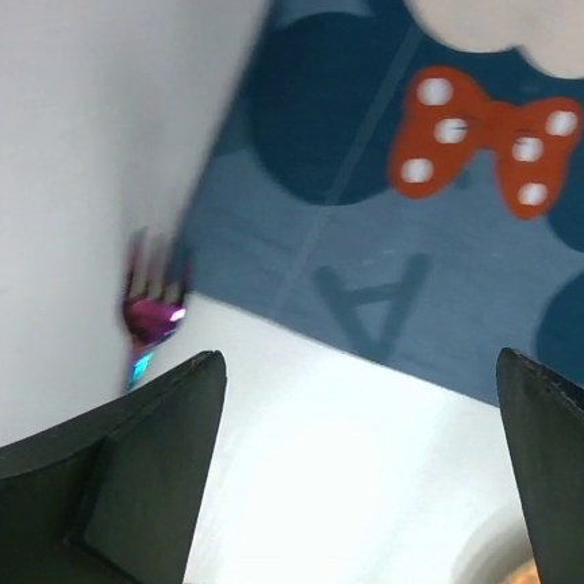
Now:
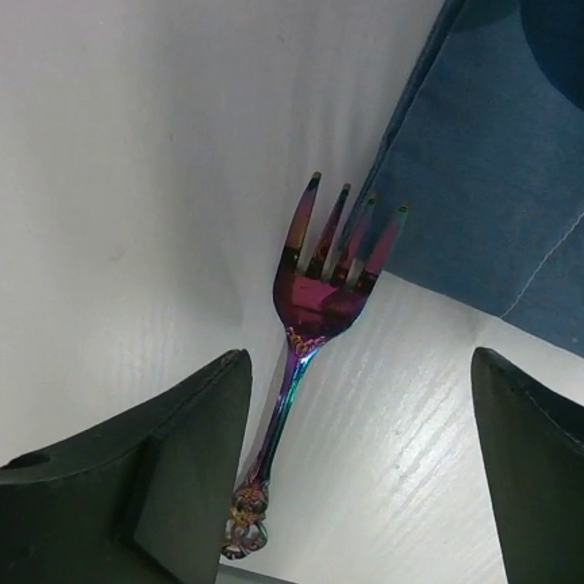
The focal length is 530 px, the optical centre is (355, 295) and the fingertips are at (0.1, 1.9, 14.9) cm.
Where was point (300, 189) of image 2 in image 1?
[134, 239]
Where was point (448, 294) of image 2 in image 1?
[235, 304]
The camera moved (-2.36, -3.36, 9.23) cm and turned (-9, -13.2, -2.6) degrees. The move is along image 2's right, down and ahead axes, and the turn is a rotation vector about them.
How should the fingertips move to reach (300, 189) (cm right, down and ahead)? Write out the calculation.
Same point in image 1: (134, 239)
Lens distortion: small
With the camera's turn undone = (134, 239) rotated by (9, 13.2, 2.6) degrees = (267, 152)
Parallax in y = 152 - 189 = -37 px
Pixels from centre = 152 - 295 = -143 px
Depth = (focal length * move down - pixels from centre * move ahead) / parallax = (530 * (-3.36) - (-143) * 9.23) / (-37) = (-1780.8 - (-1319.89)) / (-37) = -460.91 / (-37) = 12.5 cm
Right of the camera = (x - centre x) * depth / focal length = (300 - 355) * 12.5 / 530 = -1.3 cm
Down from the camera = (y - centre y) * depth / focal length = (189 - 295) * 12.5 / 530 = -2.5 cm
Offset = (right, down, depth) - fingertips = (-1.3, -2.5, 12.5) - (0.1, 1.9, 14.9) = (-1.4, -4.4, -2.4) cm
Would closing now pinch that exact spot? no
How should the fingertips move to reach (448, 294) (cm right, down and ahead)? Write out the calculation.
Same point in image 1: (235, 304)
Lens distortion: small
With the camera's turn undone = (235, 304) rotated by (9, 13.2, 2.6) degrees = (360, 218)
Parallax in x = 360 - 448 = -88 px
Pixels from centre = 360 - 355 = 5 px
Depth = (focal length * move right - pixels from centre * move ahead) / parallax = (530 * (-2.36) - 5 * 9.23) / (-88) = (-1250.8 - 46.15) / (-88) = -1296.95 / (-88) = 14.7 cm
Right of the camera = (x - centre x) * depth / focal length = (448 - 355) * 14.7 / 530 = 2.6 cm
Down from the camera = (y - centre y) * depth / focal length = (294 - 295) * 14.7 / 530 = 0.0 cm
Offset = (right, down, depth) - fingertips = (2.6, 0.0, 14.7) - (0.1, 1.9, 14.9) = (2.5, -1.9, -0.2) cm
Would closing now pinch that exact spot? maybe
